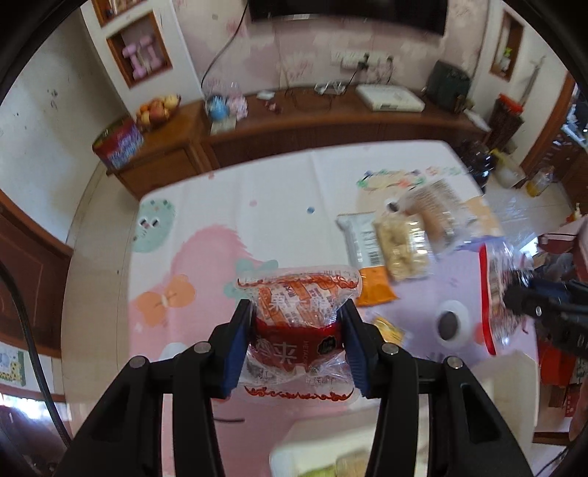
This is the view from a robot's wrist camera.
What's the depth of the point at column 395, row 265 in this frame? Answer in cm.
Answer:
26.2
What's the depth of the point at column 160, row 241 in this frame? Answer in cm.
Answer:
33.3
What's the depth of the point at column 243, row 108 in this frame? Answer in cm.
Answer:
96.0
